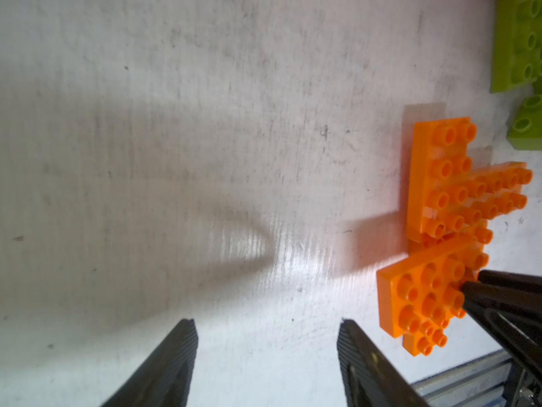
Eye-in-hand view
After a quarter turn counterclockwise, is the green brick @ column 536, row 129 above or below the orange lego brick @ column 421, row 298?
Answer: above
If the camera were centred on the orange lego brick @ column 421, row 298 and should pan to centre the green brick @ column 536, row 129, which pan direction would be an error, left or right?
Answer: left
